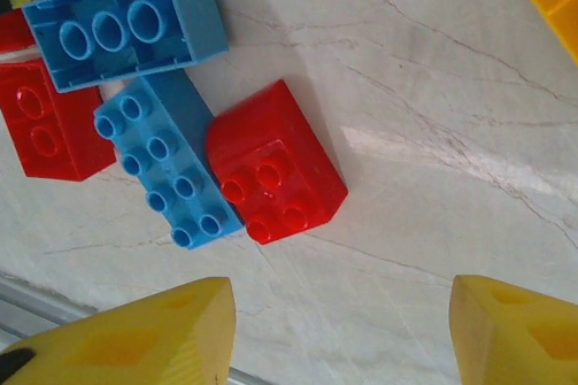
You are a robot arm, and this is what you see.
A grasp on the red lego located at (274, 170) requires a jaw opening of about 3.6 centimetres.
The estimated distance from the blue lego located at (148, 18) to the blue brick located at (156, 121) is 3.6 centimetres.
